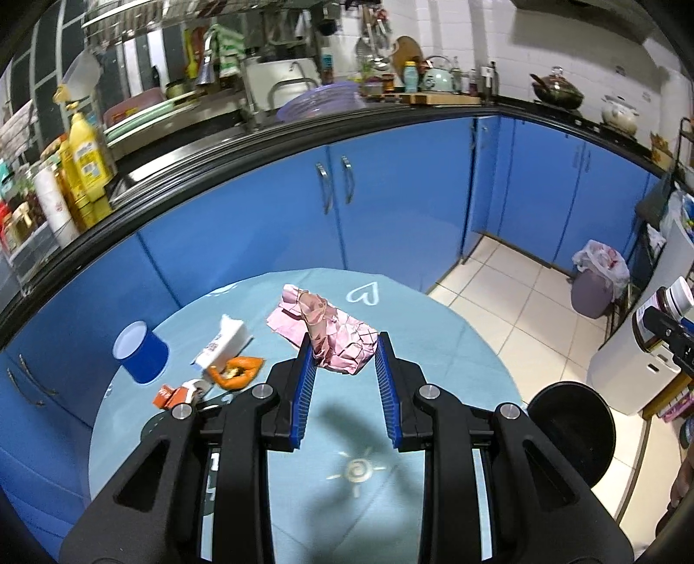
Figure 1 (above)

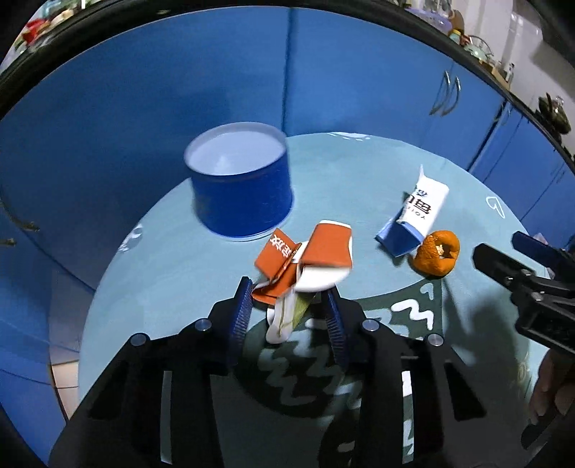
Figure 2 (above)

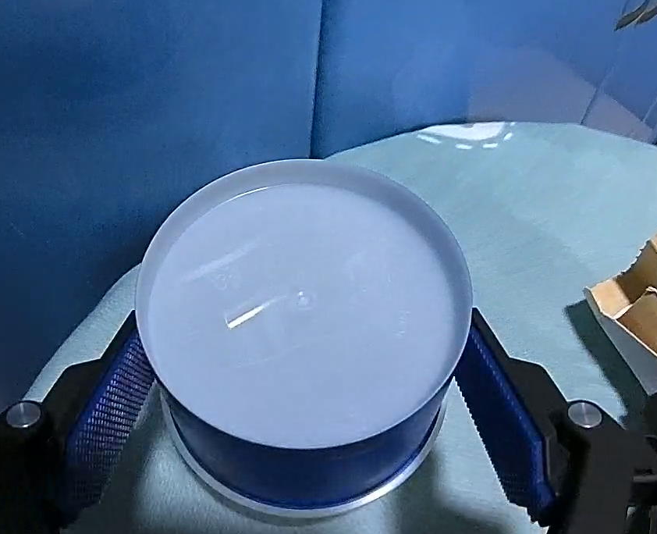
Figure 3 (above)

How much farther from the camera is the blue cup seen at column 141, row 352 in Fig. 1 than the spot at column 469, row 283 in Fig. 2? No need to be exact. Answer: 12 centimetres.
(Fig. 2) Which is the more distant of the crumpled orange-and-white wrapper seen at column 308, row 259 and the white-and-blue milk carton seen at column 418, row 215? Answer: The white-and-blue milk carton.
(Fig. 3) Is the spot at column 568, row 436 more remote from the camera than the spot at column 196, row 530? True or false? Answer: False.
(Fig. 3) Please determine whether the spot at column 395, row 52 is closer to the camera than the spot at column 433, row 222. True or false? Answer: False.
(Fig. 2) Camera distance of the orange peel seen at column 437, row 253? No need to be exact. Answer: 13 centimetres.
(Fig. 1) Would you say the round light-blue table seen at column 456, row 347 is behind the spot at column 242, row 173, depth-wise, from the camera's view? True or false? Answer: False.
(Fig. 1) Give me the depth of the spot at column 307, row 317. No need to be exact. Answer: 12 centimetres.
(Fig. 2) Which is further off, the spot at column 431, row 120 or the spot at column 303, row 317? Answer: The spot at column 431, row 120.
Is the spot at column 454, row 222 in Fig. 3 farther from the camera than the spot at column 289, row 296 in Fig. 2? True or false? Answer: True.
